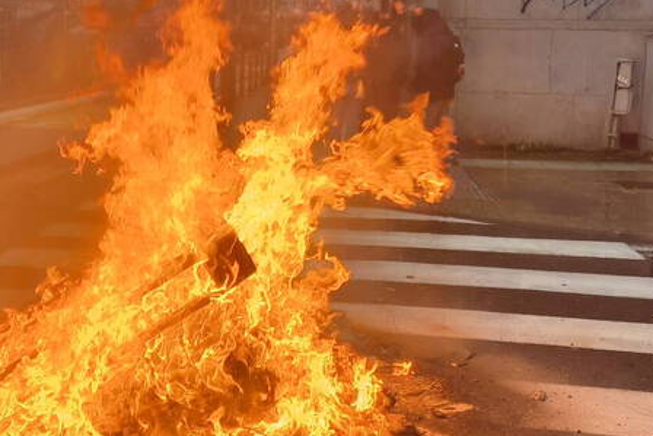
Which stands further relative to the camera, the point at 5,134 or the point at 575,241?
the point at 5,134

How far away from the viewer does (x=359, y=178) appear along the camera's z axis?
967 centimetres

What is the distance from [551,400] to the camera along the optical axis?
479 cm

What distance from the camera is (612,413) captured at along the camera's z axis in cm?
468

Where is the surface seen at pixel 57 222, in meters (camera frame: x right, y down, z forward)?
(-2.32, 0.04, 8.04)

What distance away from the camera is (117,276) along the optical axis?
441 cm

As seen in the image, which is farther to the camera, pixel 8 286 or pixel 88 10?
pixel 88 10

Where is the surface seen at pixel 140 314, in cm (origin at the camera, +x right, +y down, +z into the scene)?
(-79, 41, 401)

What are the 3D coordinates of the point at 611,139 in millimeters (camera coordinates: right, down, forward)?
(3912, -1121, 13761)

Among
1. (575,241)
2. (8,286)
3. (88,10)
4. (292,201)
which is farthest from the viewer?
(88,10)

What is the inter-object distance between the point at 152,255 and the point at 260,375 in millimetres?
964

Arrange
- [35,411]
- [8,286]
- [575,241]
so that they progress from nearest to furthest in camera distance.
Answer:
[35,411]
[8,286]
[575,241]

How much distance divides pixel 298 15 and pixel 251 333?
34.0 metres

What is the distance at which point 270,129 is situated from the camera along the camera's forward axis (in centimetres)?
623

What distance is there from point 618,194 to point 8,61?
1246cm

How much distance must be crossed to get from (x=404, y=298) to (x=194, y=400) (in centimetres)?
279

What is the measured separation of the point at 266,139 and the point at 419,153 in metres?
5.98

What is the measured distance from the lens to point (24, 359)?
413 centimetres

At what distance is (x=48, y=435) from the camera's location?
11.8 ft

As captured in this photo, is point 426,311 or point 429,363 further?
point 426,311

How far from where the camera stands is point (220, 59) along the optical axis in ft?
29.1

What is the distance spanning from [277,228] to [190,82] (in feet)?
10.2

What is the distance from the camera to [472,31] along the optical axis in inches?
538
